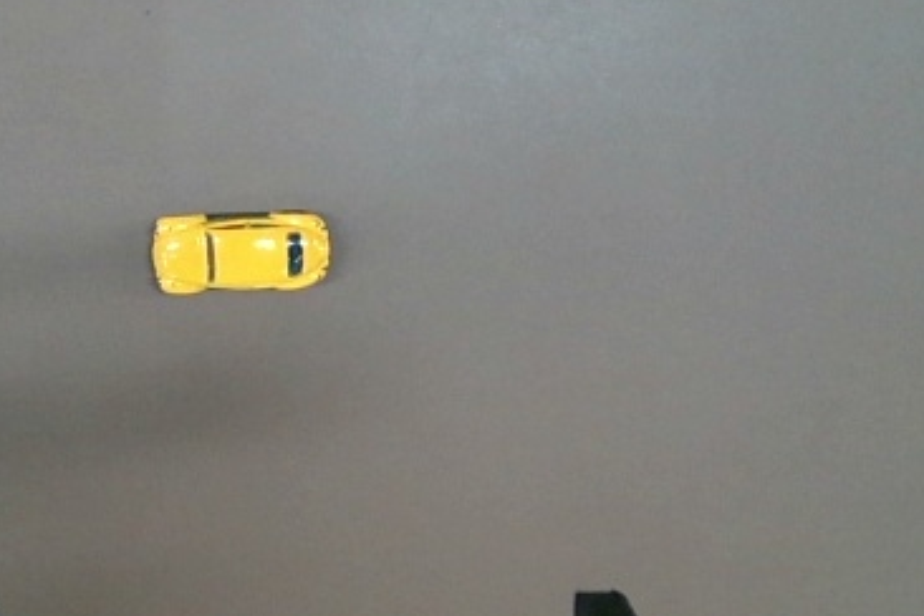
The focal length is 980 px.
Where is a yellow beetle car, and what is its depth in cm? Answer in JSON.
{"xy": [243, 251], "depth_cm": 56.0}
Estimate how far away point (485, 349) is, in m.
0.609
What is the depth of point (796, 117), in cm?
59.2
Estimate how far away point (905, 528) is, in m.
0.628
